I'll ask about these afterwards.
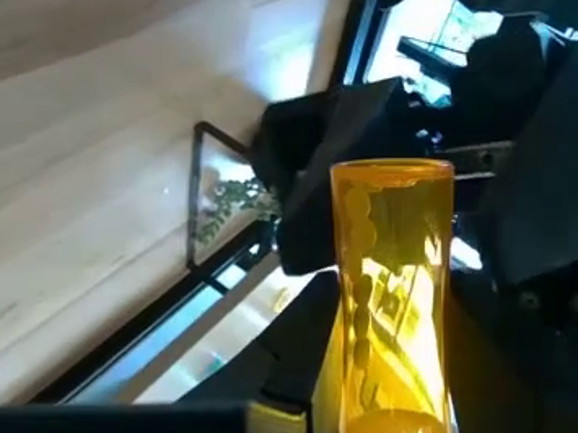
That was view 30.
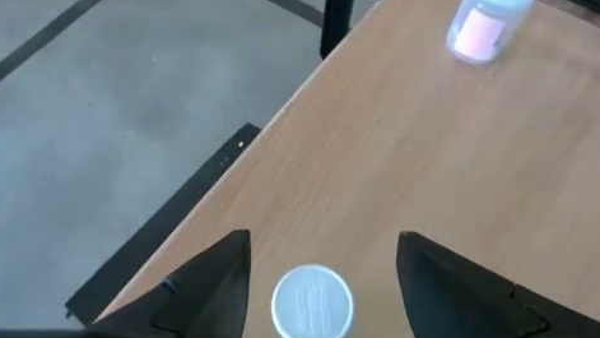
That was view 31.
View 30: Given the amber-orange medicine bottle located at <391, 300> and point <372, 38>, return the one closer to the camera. The amber-orange medicine bottle located at <391, 300>.
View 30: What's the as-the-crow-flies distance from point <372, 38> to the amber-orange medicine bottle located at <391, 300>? 22.4 inches.
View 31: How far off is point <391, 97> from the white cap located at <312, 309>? 5.8 inches.
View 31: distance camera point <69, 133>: 52.8 inches.
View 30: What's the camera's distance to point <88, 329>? 20.1 inches.
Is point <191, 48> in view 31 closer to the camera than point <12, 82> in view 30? No.
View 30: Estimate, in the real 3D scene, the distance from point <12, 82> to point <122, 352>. 12.5 inches.
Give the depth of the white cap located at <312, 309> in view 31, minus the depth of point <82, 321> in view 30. -14.2 inches.
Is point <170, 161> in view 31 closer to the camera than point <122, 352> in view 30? No.
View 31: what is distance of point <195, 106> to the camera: 54.4 inches.
